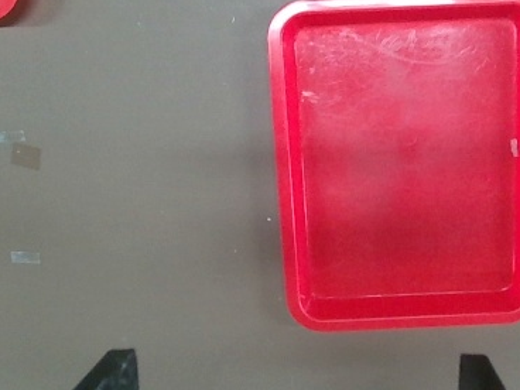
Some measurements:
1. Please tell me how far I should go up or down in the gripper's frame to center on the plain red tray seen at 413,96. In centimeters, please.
Up 8.4 cm
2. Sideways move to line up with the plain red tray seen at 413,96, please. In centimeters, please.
Right 8.8 cm
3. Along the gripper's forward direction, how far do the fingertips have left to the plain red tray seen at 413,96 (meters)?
0.392 m
